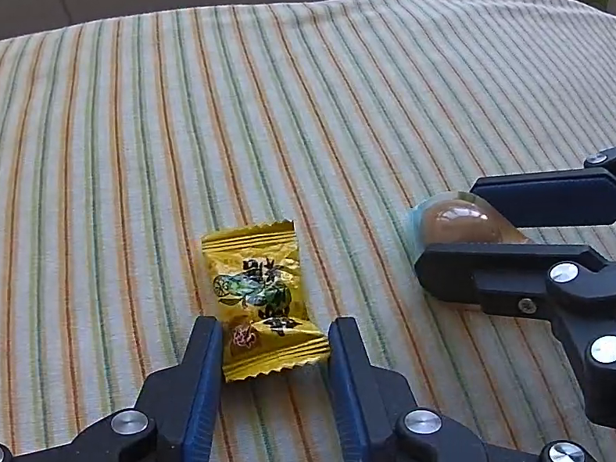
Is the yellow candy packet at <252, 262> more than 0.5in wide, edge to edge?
Yes.
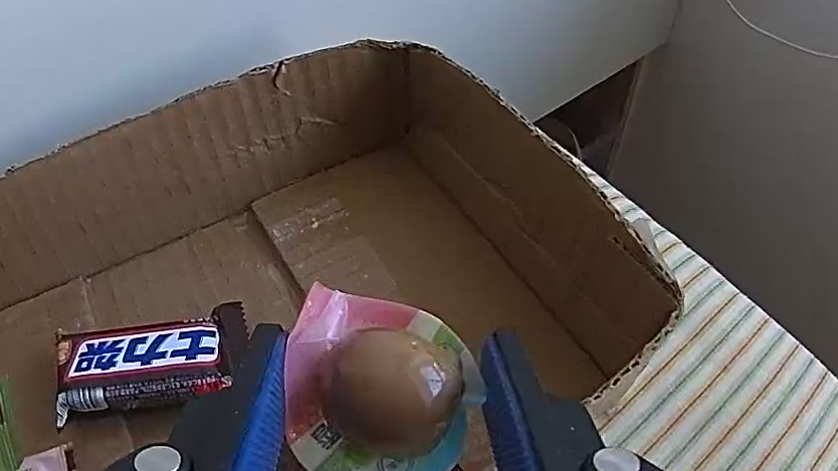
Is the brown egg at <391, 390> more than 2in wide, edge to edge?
No.
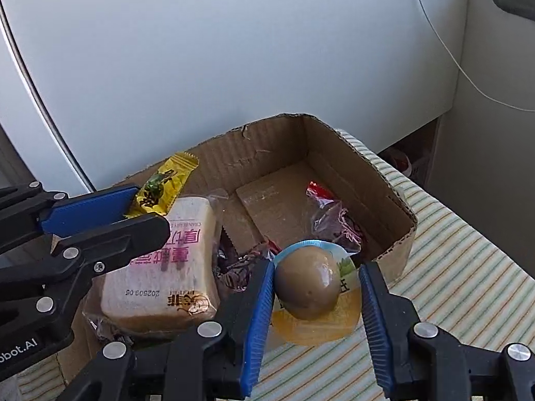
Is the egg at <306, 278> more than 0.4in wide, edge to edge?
Yes.
